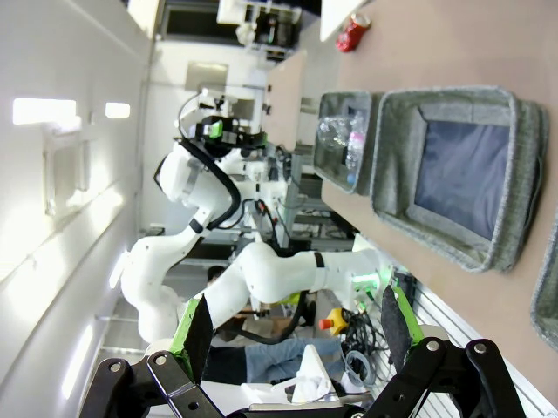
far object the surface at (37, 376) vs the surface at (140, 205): The surface at (140, 205).
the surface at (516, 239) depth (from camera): 0.30 meters.
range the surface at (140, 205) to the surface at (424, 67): 5.14 meters.
